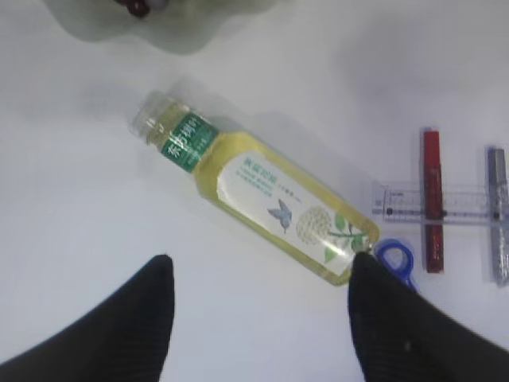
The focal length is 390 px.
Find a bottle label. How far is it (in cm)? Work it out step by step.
Pixel: (193, 135)
Edge pixels: (174, 162), (204, 120)
Span in the image = sqrt((204 - 174)^2 + (162 - 120)^2) = 52 px
True span ≈ 3.9 cm
Depth = focal length * true span / span in the image = 390 * 3.9 / 52 = 29.2 cm
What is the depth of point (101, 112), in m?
0.329
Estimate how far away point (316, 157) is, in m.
0.350
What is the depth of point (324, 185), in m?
0.351
